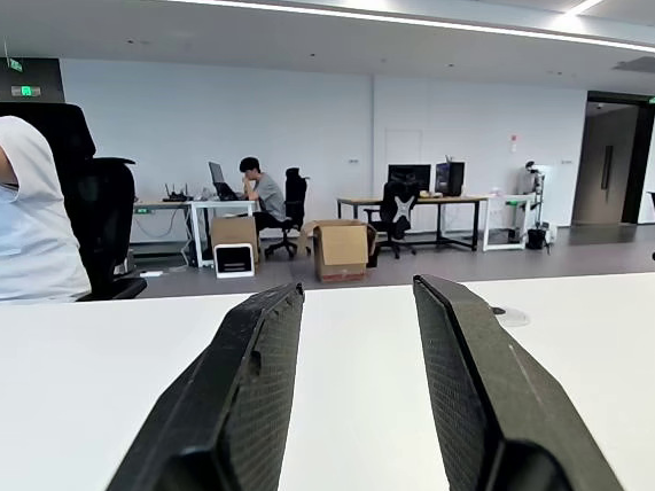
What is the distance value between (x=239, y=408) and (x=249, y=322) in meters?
0.018

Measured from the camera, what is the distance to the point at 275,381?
0.072 m

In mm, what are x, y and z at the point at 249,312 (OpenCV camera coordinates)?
(-16, 14, 73)

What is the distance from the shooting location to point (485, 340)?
2.47 inches

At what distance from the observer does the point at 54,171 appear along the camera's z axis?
943 mm

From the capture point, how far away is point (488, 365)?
58mm

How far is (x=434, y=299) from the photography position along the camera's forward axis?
78mm

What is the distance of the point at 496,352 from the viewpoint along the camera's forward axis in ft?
0.198

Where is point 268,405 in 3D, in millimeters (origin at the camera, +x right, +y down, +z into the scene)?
(-12, 32, 67)

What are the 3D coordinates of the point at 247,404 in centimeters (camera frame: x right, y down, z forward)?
(-1.4, 2.8, 5.9)

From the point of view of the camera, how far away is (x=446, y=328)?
2.73 inches

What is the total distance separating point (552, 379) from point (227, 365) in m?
0.056

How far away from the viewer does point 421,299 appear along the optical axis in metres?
0.089

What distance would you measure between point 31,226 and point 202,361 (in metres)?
1.091

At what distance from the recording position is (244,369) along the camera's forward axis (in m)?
0.060

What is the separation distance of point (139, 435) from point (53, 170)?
1135 mm

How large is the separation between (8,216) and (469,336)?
1127mm

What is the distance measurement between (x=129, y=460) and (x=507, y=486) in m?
0.059
